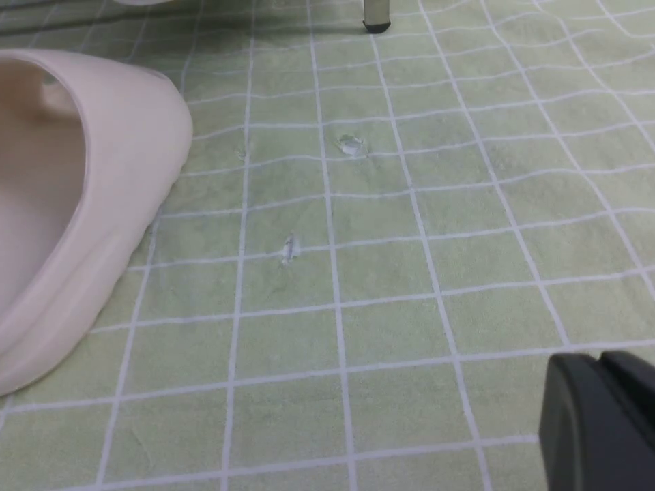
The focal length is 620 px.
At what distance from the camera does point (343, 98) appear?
45.0 centimeters
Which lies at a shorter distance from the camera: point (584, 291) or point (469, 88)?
point (584, 291)
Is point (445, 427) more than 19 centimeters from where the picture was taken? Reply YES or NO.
YES
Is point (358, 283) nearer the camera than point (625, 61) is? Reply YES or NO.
YES
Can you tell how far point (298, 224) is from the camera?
34.8 centimeters
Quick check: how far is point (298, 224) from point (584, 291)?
15.3 centimeters
